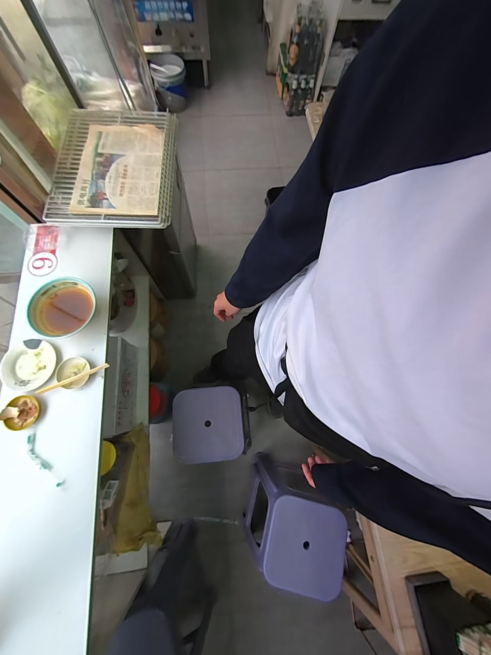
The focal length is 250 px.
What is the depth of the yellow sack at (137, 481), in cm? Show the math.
Edge pixels: (127, 435), (141, 548)
True size ≈ 42.9 cm
Apparent size = √((141 - 127)² + (548 - 435)²) = 114 px
Distance = focal length × true size / apparent size = 250 × 42.9 / 114 = 94.1 cm
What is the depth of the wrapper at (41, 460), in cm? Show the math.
Edge pixels: (27, 434), (59, 487)
True size ≈ 16.4 cm
Apparent size = √((59 - 27)² + (487 - 434)²) = 62 px
Distance = focal length × true size / apparent size = 250 × 16.4 / 62 = 66.1 cm
